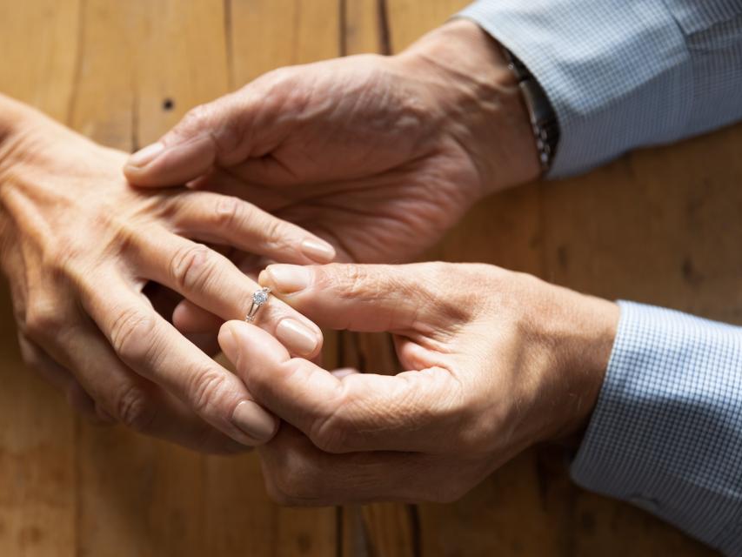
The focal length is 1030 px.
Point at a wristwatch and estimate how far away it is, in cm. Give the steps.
Pixel: (536, 110)
Edges: (504, 47), (550, 170)
Size in pixels = sqrt((550 - 504)**2 + (170 - 47)**2) = 131 px
Physical size ~ 5.6 cm
Distance from the camera = focal length * physical size / size in pixels = 1030 * 5.6 / 131 = 44.0 cm
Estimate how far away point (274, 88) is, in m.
0.412
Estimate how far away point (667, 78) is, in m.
0.434
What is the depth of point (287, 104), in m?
0.412
